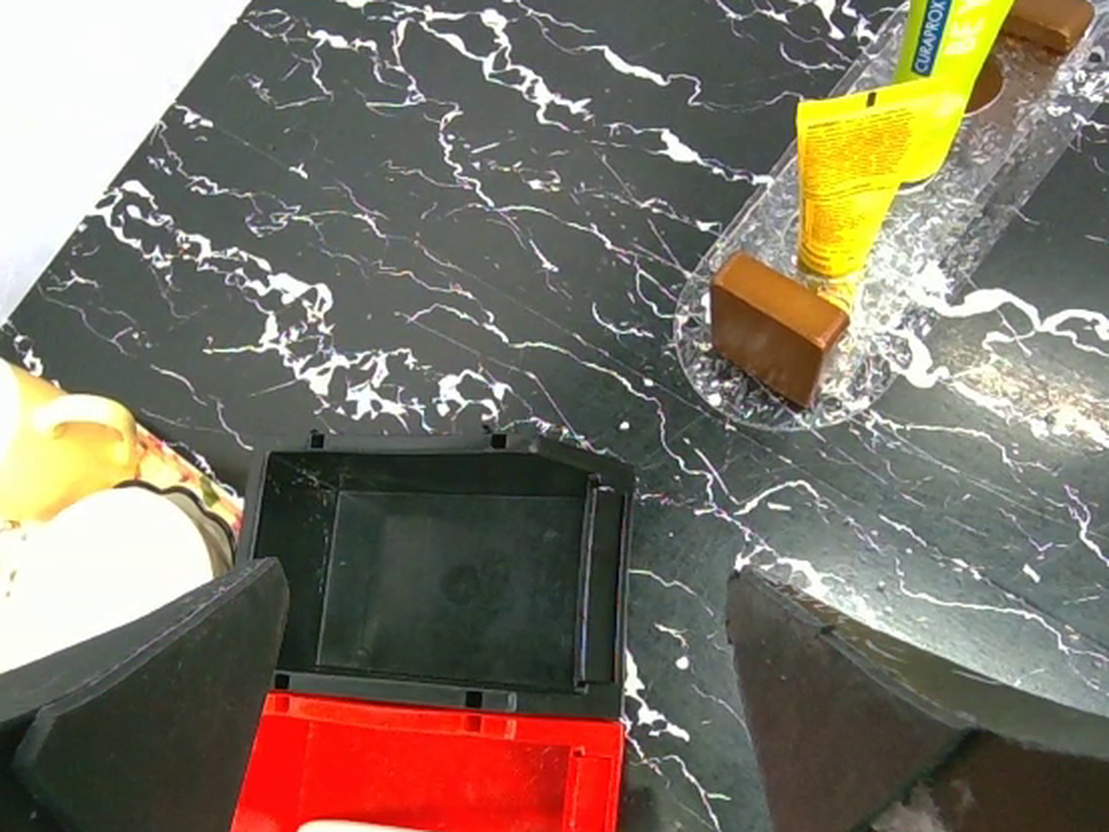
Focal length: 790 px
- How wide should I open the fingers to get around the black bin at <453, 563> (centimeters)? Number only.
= 11.7
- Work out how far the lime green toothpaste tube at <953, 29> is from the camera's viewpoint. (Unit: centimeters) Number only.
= 26.9
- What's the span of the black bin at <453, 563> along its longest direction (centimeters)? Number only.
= 18.0
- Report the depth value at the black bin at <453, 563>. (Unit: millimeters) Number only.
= 422
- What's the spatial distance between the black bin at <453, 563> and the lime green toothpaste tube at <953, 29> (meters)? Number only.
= 0.313
